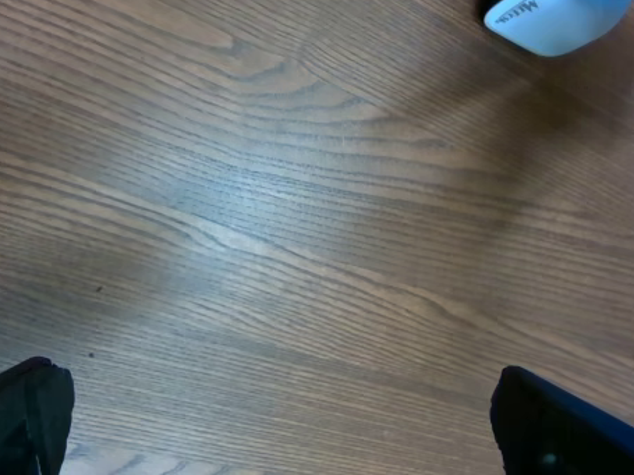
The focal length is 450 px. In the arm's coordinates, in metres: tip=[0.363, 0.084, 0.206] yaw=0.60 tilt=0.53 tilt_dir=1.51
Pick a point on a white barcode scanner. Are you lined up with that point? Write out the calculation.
White barcode scanner: at (551, 10)
Where the gripper would land: (164, 263)
Gap right in the image: about 0.274 m
Gap up in the image: about 0.184 m
Image right, in the arm's axes = (cos(yaw), sin(yaw)) = (cos(0.60), sin(0.60)) = (0.825, 0.565)
Image up, in the arm's axes = (-sin(yaw), cos(yaw)) = (-0.565, 0.825)
Move = gap right * image right + gap up * image up = 0.274 * (0.825, 0.565) + 0.184 * (-0.565, 0.825) = (0.122, 0.307) m
Target = tip + move = (0.363, 0.084) + (0.122, 0.307) = (0.485, 0.391) m
Length of the move = sqrt(0.122^2 + 0.307^2) = 0.330 m
Lined up (within 0.02 m)? 0.330 >= 0.02, so no
